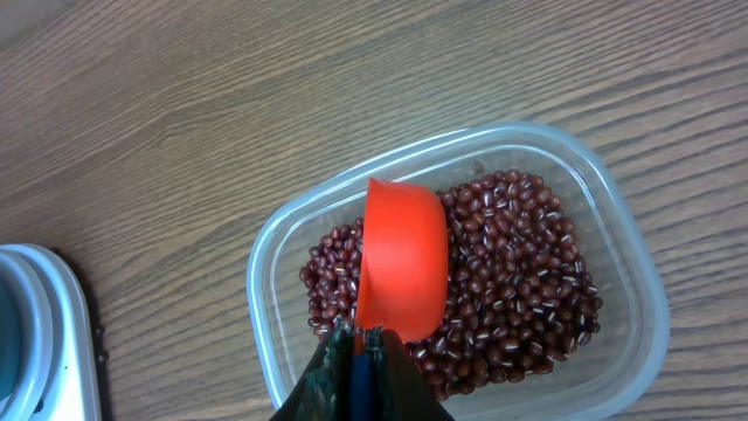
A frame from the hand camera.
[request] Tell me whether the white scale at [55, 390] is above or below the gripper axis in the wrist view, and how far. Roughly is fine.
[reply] Down: 15 cm.
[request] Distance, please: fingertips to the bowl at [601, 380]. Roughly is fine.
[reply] 9 cm.
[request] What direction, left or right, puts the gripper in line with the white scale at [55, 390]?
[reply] Left.
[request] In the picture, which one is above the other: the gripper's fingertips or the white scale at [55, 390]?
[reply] The gripper's fingertips.
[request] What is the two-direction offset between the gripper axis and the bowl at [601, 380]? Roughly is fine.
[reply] Right: 8 cm, then down: 4 cm.
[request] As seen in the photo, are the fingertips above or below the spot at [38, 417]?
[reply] Above.
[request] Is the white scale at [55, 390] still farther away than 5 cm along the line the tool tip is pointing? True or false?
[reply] True.
